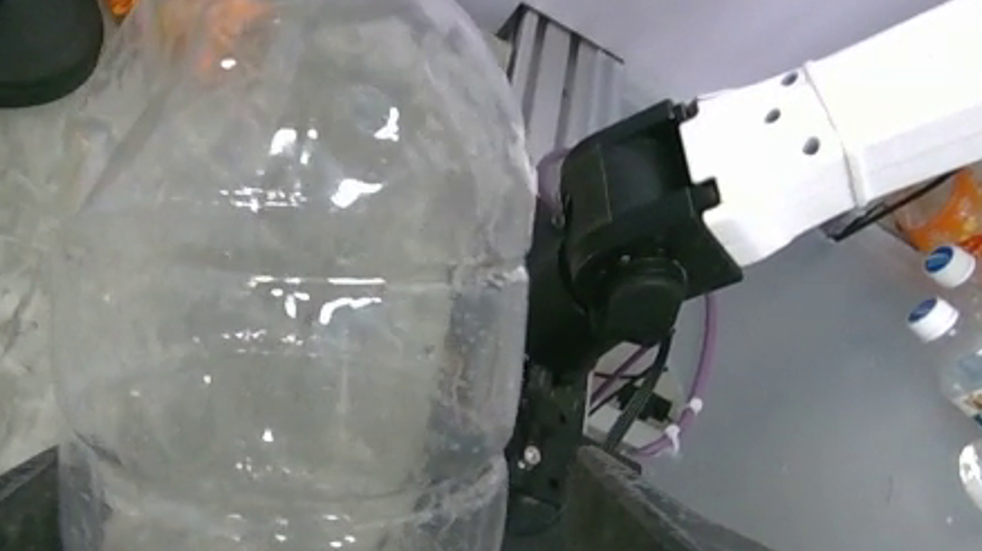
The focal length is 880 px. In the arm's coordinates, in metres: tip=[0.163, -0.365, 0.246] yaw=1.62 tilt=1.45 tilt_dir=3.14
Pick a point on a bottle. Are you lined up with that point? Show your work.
Bottle: at (290, 276)
Going straight down, the gripper lands at: (334, 463)
Gap right in the picture ≈ -0.029 m
Gap up in the picture ≈ -0.010 m (measured in the arm's xy plane; from this camera angle, the point appears above the landing spot)
Picture right, in the arm's axes = (cos(yaw), sin(yaw)) = (cos(1.62), sin(1.62)) = (-0.049, 0.999)
Picture up, in the arm's axes = (-sin(yaw), cos(yaw)) = (-0.999, -0.049)
Move = gap right · picture right + gap up · picture up = -0.029 · (-0.049, 0.999) + (-0.010) · (-0.999, -0.049) = (0.011, -0.028) m
New position = tip + move = (0.163, -0.365) + (0.011, -0.028) = (0.174, -0.393) m
Distance to move = √(0.011² + (-0.028)²) = 0.030 m
Lined up (within 0.02 m)? 0.030 ≥ 0.02, so no
